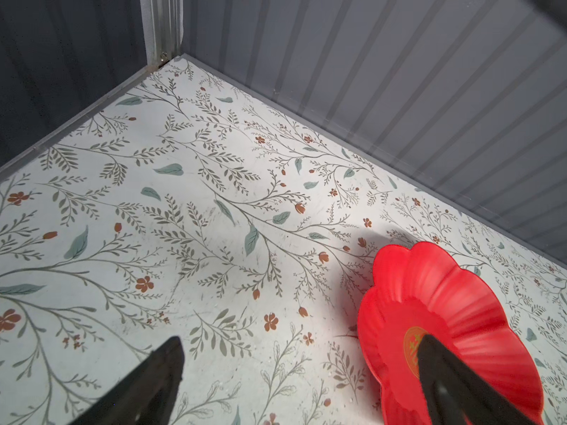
Q: depth of point x=404, y=228
I need it in meters. Format: JSON
A: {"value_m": 0.397}
Q: Where along the depth axis is point x=428, y=237, counting from the camera (meters)? Format: JSON
A: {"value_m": 0.406}
Q: Is it the case that point x=178, y=152 is closer to the camera than point x=45, y=364? Format: JSON
A: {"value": false}
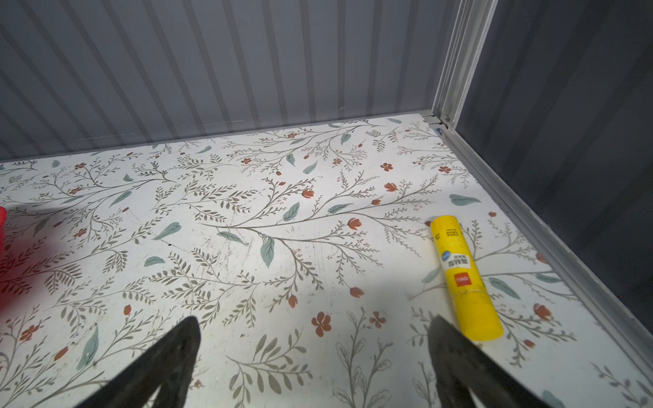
Q: depth of point x=503, y=101
I need it in meters. Format: JSON
A: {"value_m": 0.329}
Q: Where along the depth axis is point x=513, y=373, counting from the camera (meters)? Format: JSON
A: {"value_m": 0.156}
Q: Is it the case that point x=478, y=58 is closer to the camera than point x=269, y=314? Format: JSON
A: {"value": false}
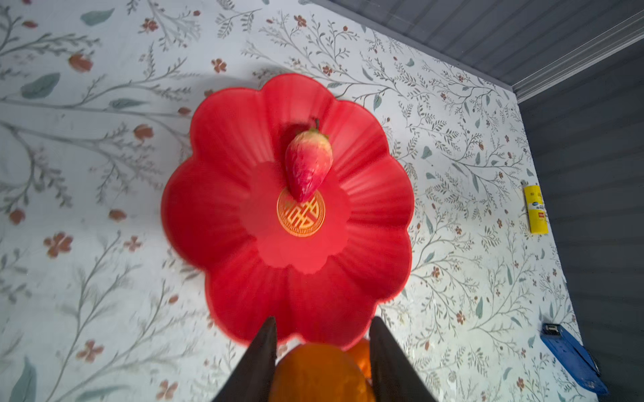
Q: depth of point x=176, y=103
I need it in meters. Format: JSON
A: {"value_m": 0.229}
Q: Where along the depth axis is point x=352, y=367, counting from the camera (meters)? Format: JSON
A: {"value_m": 0.083}
Q: Is it the case that point x=99, y=271 is closer to the camera than point x=142, y=133? Format: JSON
A: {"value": true}
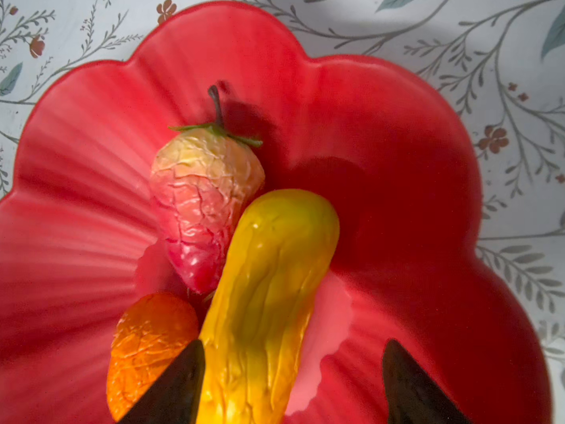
Q: depth of point x=77, y=161
I need it in meters. Format: JSON
A: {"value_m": 0.152}
Q: Where along the depth axis is point x=300, y=210, counting from the camera (meters)? Format: JSON
A: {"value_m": 0.108}
Q: Is it the case that point x=371, y=353 is closer to the camera than point x=61, y=199? Format: JSON
A: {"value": true}
